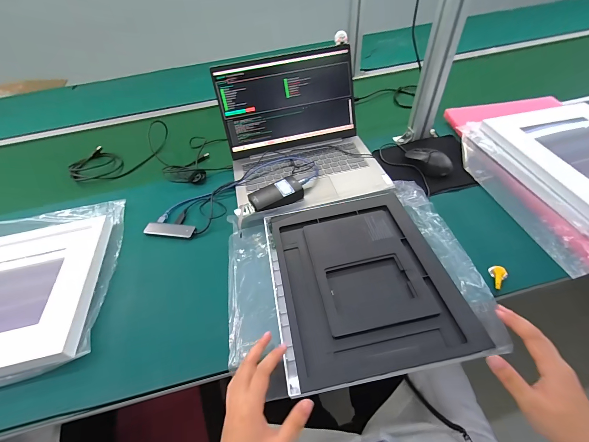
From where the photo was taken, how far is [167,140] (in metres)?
0.779

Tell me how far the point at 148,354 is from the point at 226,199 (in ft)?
1.024

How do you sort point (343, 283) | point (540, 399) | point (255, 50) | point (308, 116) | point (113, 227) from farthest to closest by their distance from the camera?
point (255, 50) > point (308, 116) > point (113, 227) > point (343, 283) > point (540, 399)

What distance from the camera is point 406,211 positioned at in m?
0.528

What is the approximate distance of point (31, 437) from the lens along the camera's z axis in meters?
0.843

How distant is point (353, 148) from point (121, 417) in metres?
1.194

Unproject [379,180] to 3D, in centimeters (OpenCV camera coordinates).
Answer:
(17.9, -8.5, 58.5)

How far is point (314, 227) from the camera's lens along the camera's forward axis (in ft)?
1.645

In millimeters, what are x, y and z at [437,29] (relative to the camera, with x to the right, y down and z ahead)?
(273, -365, 528)

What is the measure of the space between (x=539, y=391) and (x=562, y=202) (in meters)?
0.342

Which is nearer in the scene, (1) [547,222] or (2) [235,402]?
(2) [235,402]

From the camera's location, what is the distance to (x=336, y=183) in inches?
23.45

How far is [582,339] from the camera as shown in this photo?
44.72 inches

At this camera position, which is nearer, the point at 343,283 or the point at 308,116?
the point at 343,283

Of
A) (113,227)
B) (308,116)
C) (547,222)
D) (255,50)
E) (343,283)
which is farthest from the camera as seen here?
(255,50)

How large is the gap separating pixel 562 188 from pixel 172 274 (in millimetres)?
699

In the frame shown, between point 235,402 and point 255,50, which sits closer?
point 235,402

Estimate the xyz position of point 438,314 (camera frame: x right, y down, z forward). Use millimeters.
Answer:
(200, 129, 384)

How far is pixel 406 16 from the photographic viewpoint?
32.04 inches

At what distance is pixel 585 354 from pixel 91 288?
5.732 ft

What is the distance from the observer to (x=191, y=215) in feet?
1.903

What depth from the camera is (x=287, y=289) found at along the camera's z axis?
16.67 inches

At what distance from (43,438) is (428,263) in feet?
4.062
